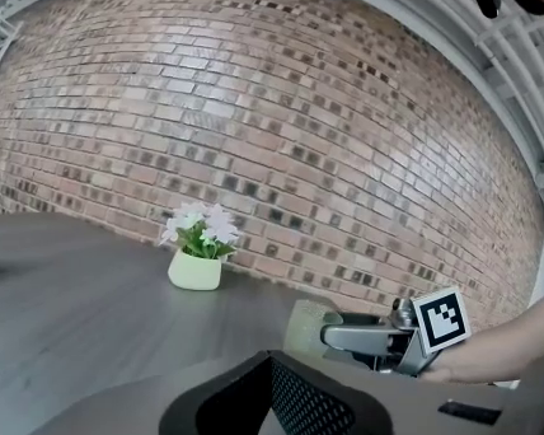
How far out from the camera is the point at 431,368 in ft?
0.501

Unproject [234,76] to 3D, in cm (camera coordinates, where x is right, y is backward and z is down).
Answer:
(-14.1, -67.2, -54.6)

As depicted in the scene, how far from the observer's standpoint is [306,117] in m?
0.701

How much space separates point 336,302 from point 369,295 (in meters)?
0.161

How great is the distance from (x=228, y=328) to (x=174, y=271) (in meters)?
0.190

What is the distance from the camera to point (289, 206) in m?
0.692

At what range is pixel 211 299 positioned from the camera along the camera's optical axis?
39.3 cm

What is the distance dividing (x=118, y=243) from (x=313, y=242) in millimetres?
670

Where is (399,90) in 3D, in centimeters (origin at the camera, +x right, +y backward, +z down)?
(59.3, -75.6, -62.6)

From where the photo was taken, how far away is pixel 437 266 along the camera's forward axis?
2.558 feet

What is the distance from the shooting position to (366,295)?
28.67 inches

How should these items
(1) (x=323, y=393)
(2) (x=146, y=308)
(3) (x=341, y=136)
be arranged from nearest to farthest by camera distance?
(1) (x=323, y=393)
(2) (x=146, y=308)
(3) (x=341, y=136)

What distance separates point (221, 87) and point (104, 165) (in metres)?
0.534

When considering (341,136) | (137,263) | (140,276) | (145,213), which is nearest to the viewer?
(140,276)

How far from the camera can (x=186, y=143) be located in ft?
2.137

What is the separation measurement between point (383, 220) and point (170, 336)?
0.813 metres

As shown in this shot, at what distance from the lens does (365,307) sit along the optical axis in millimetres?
727

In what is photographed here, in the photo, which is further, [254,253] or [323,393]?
[254,253]

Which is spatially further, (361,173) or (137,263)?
(361,173)

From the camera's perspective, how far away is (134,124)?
2.058 ft

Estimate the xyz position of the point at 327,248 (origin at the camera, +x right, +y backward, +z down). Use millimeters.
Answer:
(211, -707, 115)

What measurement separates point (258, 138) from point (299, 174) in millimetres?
196

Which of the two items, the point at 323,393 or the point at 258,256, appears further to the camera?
the point at 258,256
